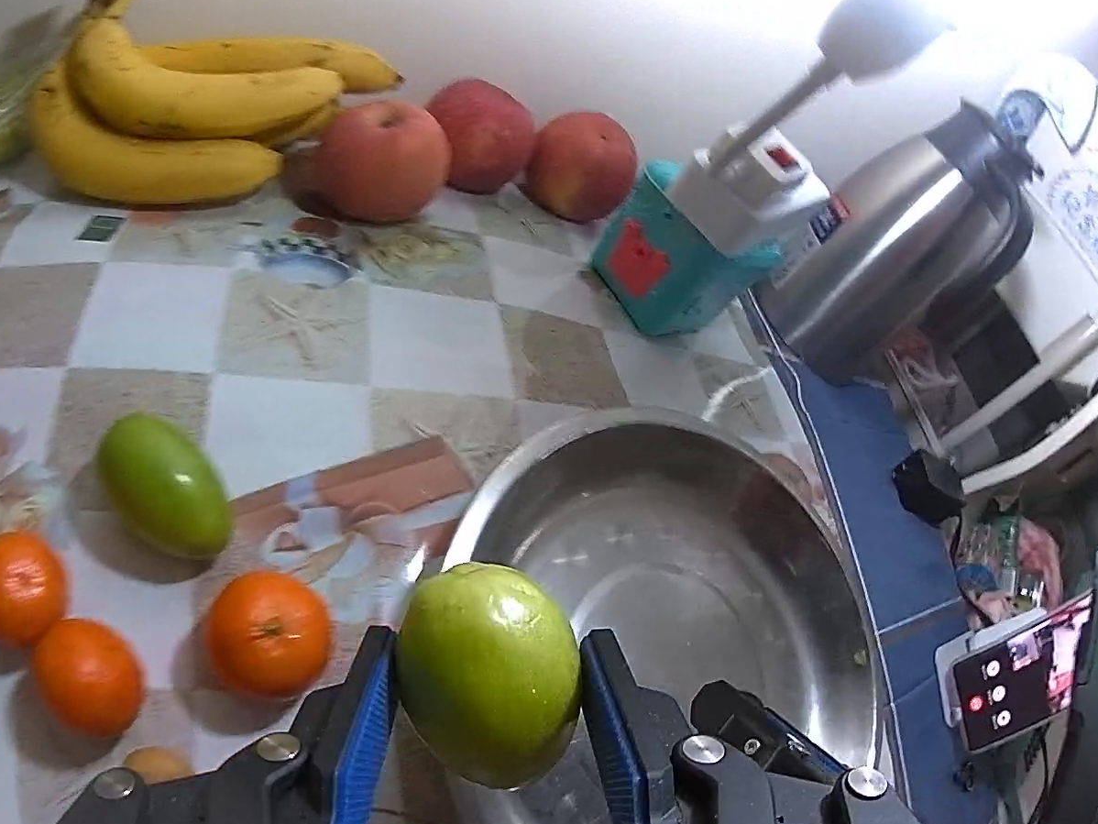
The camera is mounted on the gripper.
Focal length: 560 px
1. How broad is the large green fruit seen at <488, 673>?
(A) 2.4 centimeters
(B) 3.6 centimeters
(B)
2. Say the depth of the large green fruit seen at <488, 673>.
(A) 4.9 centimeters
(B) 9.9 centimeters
(B)
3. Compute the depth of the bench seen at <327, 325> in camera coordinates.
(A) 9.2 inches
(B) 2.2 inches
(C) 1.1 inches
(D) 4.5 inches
(A)
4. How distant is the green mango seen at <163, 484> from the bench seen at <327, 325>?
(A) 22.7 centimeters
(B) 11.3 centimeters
(B)
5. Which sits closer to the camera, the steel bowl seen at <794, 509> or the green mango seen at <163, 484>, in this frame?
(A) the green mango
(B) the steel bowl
(A)
